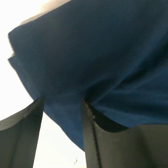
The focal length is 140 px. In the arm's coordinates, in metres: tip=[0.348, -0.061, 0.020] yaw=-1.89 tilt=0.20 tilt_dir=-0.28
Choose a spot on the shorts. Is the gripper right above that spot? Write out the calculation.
Shorts: pixel (113, 49)
Going straight down, the gripper lands at: (61, 97)
Offset right in the image ≈ 0.045 m
Offset up in the image ≈ 0.054 m
Image right, in the arm's axes = (cos(yaw), sin(yaw)) = (cos(-1.89), sin(-1.89)) = (-0.314, -0.949)
Image up, in the arm's axes = (-sin(yaw), cos(yaw)) = (0.949, -0.314)
Move = offset right × image right + offset up × image up = 0.045 × (-0.314, -0.949) + 0.054 × (0.949, -0.314) = (0.037, -0.060) m
Goal = tip + move = (0.348, -0.061) + (0.037, -0.060) = (0.385, -0.121) m
Length of the move = √(0.037² + (-0.060)²) = 0.070 m
Lined up (within 0.02 m)? 0.070 ≥ 0.02, so no
